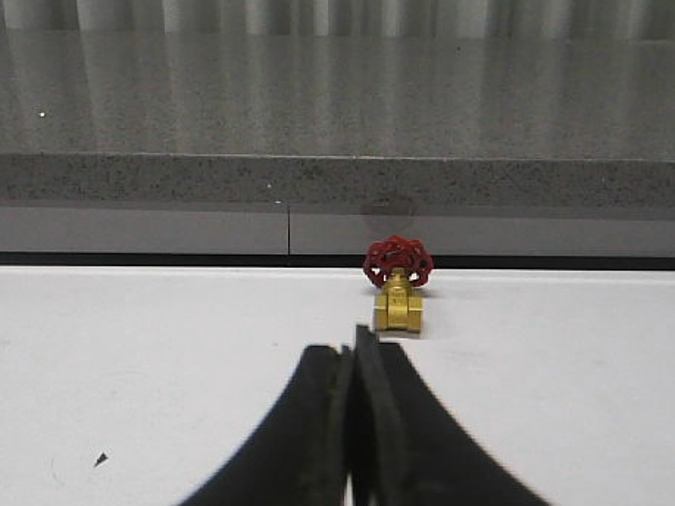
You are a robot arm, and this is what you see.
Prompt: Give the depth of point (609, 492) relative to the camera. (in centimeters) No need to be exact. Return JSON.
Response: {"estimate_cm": 37}

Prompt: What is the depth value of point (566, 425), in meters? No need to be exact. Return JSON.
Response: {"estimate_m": 0.42}

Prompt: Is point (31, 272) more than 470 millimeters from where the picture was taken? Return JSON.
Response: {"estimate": true}

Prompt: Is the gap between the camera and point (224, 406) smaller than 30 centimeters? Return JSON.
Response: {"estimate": false}

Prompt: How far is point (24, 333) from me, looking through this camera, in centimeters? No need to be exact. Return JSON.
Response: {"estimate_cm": 51}

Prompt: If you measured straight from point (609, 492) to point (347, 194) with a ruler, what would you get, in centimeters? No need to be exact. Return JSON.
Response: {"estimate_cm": 29}

